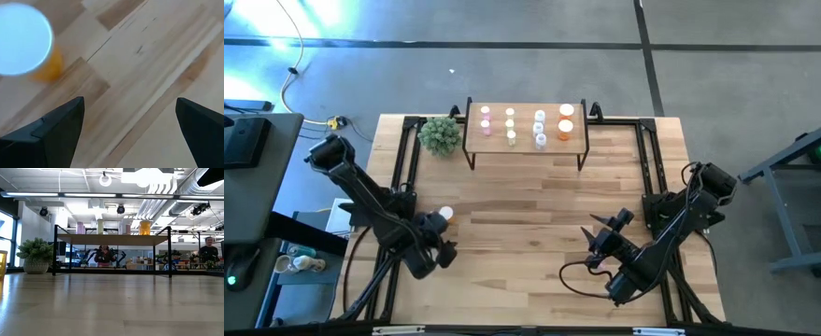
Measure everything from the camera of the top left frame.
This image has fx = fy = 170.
I need the distance between the fingertips and the white cap at (11, 39).
A. 2 cm B. 4 cm C. 9 cm
C
